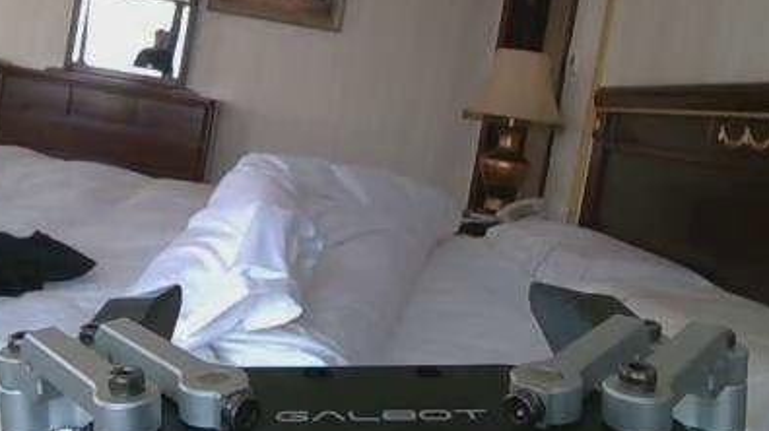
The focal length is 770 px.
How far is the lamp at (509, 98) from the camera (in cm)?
325.8
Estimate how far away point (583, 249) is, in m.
2.12
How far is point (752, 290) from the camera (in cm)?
183.1
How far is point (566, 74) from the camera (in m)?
3.34
